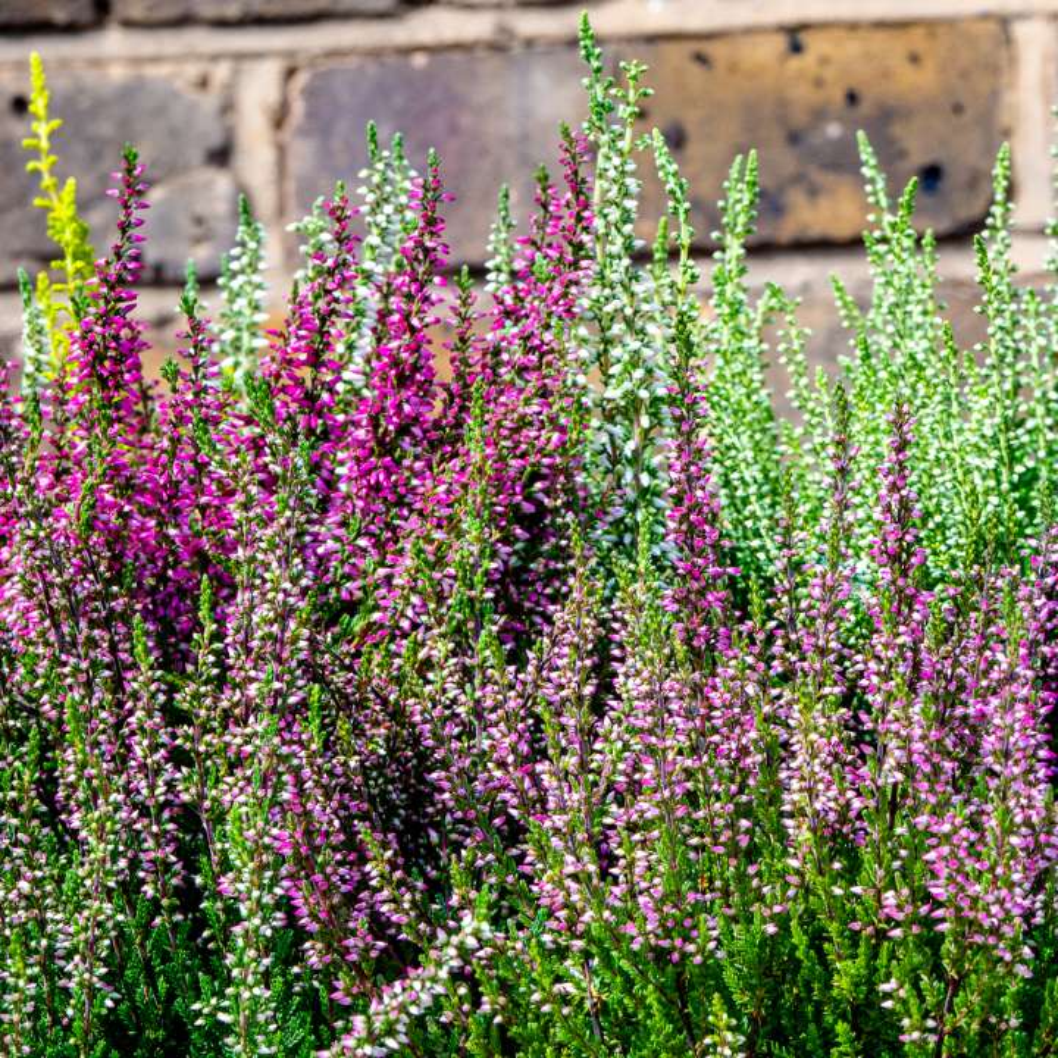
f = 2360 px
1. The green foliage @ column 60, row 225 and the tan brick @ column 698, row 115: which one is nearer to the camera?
the green foliage
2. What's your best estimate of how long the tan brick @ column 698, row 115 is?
0.220 meters
